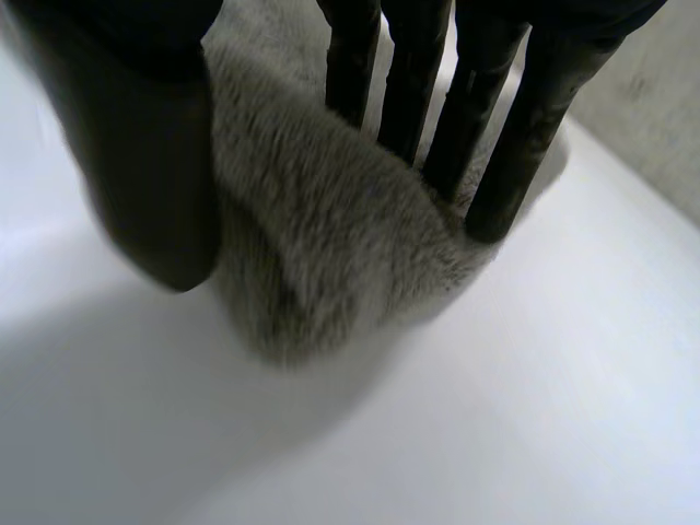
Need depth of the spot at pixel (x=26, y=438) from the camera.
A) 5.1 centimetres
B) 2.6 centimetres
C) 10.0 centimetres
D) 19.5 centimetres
D
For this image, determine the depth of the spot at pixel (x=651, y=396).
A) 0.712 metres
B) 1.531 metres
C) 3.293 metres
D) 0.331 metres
D
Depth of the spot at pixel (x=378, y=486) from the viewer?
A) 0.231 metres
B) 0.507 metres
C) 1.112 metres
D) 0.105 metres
A
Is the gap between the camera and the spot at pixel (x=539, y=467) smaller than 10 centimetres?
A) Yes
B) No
B
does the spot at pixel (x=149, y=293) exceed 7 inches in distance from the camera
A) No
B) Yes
B
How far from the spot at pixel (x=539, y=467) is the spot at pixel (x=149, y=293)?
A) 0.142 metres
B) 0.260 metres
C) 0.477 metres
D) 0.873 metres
B
